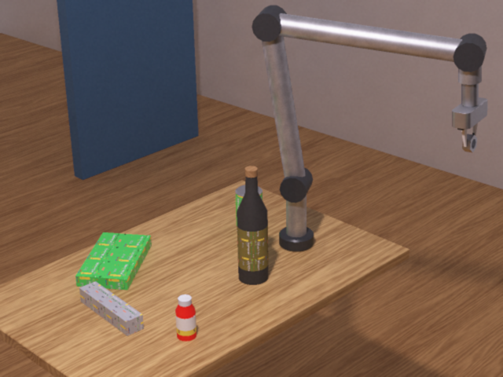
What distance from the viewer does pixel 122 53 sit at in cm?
501.3

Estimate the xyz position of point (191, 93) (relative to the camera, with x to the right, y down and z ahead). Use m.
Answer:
(-0.315, -0.496, 5.420)

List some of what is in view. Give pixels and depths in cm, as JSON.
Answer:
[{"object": "bottle", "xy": [185, 319], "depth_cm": 232.8}]

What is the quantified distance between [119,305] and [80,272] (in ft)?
0.69

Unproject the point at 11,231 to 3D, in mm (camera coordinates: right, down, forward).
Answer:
(-1067, 190, 4602)

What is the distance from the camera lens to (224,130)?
561.9cm

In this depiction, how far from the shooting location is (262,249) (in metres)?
2.54

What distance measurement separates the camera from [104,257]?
265.1 centimetres

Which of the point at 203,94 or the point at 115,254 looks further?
the point at 203,94

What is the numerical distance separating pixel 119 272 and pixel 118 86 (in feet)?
8.52

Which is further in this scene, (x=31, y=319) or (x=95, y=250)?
(x=95, y=250)

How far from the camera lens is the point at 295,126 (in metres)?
2.61

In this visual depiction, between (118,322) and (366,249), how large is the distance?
2.339ft

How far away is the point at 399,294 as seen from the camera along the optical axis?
405.4cm

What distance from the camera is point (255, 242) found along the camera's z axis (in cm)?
252.2

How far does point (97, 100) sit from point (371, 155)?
1409 millimetres

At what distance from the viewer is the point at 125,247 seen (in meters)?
2.69

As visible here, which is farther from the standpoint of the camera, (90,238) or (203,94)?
(203,94)
